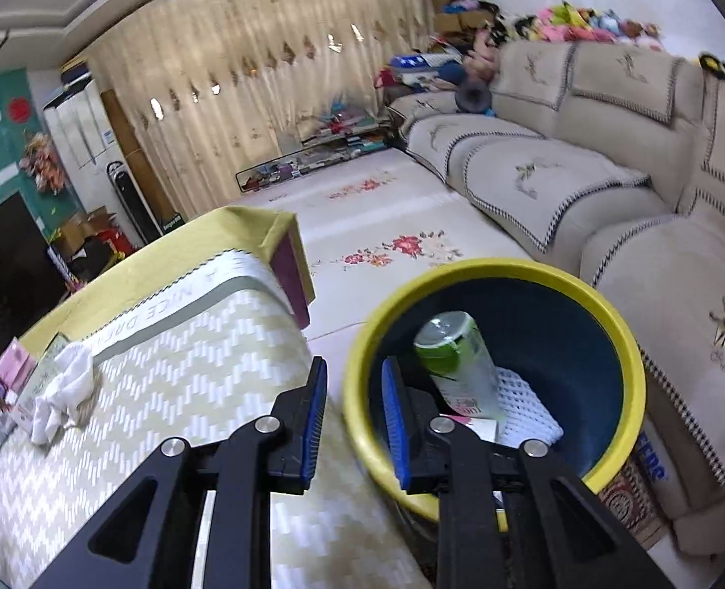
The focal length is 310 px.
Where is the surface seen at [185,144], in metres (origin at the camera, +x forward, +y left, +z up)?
(2.152, 1.546, 1.324)

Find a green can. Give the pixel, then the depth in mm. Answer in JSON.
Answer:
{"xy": [457, 359], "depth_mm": 251}

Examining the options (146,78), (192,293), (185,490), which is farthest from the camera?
(146,78)

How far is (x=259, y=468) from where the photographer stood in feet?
0.200

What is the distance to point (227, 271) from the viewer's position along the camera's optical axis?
27.4cm

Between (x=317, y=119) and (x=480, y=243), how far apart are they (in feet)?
6.717

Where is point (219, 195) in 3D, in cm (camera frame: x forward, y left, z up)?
(251.2, 130.9, 91.2)

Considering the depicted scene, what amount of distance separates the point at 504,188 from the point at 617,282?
0.547 metres

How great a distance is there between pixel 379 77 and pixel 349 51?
357 mm

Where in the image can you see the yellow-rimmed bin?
(622, 354)

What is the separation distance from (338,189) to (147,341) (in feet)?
5.607

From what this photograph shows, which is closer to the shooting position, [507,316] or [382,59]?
[507,316]

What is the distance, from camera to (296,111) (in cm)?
232.2

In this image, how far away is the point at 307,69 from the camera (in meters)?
2.063

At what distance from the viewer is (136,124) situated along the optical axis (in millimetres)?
1869

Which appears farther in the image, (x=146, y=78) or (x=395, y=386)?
(x=146, y=78)

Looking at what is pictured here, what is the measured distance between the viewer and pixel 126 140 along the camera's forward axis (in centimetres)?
181.8

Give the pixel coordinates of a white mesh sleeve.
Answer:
(527, 404)

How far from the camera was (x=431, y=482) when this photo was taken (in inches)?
2.43

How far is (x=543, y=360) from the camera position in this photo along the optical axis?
0.278 m
